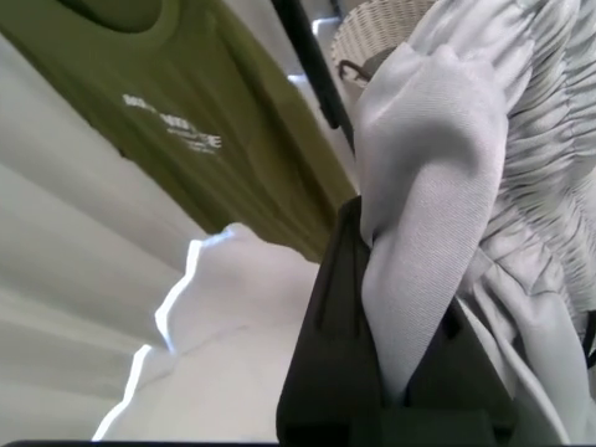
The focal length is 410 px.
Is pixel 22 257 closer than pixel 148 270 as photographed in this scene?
Yes

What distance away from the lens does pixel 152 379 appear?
1.291 m

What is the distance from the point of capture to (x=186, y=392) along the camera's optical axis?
121.5 cm

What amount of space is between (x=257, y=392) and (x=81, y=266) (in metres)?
0.582

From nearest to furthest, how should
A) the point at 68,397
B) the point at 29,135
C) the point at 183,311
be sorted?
the point at 29,135, the point at 68,397, the point at 183,311

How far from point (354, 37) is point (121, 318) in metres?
1.040

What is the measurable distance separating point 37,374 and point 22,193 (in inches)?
18.02

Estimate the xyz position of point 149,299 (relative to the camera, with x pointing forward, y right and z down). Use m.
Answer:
(1.323, -0.466, 0.243)

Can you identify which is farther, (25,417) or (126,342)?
(126,342)

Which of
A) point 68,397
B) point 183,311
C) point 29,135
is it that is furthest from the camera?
point 183,311

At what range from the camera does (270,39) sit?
156.4 cm

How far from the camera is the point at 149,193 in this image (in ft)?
4.107

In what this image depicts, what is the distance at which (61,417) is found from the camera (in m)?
1.133

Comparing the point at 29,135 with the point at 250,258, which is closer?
the point at 29,135

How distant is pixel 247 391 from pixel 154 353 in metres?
0.363

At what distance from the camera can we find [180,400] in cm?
121.0

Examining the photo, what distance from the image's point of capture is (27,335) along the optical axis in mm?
1028

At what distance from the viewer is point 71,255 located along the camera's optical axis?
1085 millimetres

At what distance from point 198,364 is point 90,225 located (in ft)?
1.672

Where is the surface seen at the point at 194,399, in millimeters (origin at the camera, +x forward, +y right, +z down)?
(1195, -297, 512)

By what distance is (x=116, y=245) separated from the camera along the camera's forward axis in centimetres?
119.1

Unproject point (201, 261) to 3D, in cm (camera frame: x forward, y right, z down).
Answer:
(145.8, -33.3, 13.4)

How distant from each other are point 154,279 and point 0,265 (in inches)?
17.52
